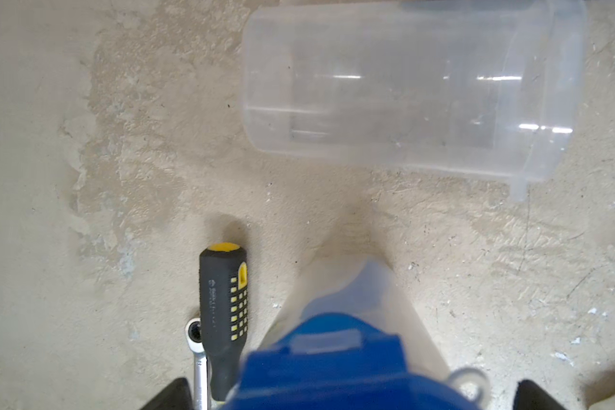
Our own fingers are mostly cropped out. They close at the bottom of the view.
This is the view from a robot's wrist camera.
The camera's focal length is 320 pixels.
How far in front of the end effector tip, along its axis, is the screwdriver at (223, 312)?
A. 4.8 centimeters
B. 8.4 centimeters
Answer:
B
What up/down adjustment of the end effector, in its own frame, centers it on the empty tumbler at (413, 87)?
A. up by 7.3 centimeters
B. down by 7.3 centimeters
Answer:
A
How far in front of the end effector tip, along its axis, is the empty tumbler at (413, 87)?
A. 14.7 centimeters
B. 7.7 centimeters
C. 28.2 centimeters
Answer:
B
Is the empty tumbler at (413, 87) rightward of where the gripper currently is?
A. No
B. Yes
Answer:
B
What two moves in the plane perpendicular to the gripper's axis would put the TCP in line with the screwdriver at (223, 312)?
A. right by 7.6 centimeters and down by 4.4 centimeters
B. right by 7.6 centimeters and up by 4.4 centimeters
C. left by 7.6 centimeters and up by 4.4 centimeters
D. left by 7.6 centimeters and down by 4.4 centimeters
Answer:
D
